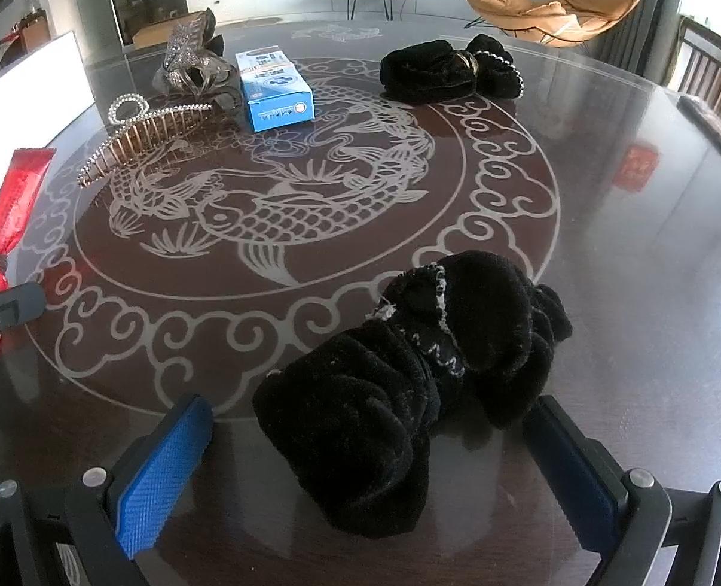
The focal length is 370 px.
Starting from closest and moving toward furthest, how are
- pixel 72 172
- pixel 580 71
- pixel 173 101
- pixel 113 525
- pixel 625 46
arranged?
pixel 113 525 < pixel 72 172 < pixel 173 101 < pixel 580 71 < pixel 625 46

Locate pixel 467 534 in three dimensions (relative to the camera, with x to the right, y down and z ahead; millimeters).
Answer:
(35, 80, 99)

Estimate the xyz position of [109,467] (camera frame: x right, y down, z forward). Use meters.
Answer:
(-0.099, 0.068, 0.108)

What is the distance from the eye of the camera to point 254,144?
229mm

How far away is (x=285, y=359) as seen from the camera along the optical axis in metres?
0.138

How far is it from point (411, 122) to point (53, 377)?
271mm

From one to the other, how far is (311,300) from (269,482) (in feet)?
0.249

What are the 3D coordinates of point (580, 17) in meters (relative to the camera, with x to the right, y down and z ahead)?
(1.214, -1.527, 1.338)

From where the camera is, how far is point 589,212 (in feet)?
0.623

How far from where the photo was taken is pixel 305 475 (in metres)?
0.088

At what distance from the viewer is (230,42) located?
407 mm

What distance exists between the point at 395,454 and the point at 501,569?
6.6 cm

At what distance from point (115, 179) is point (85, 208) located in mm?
32

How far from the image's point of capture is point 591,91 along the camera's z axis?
323 mm

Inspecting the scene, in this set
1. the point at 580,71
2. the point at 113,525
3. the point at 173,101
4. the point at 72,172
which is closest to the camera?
the point at 113,525

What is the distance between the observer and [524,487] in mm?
107

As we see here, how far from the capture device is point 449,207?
188 millimetres

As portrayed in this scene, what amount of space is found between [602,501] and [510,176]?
7.60 inches

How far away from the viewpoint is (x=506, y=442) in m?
0.117

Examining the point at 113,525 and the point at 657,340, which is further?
the point at 657,340

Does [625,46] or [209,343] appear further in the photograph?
[625,46]

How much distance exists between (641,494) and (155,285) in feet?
0.654

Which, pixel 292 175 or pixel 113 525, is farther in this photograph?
pixel 292 175
